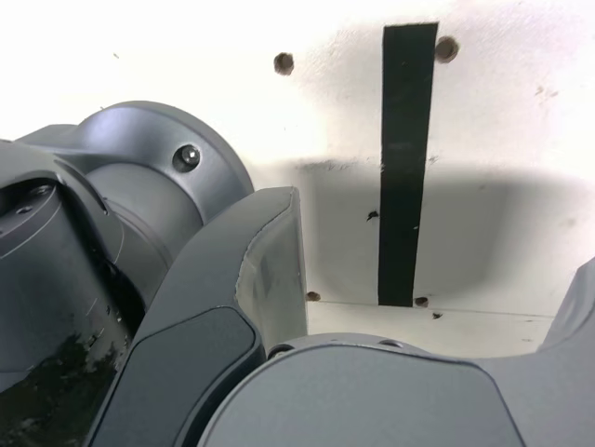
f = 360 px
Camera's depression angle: 54 deg
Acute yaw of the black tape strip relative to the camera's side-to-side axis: 84 deg
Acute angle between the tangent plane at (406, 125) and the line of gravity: 90 deg
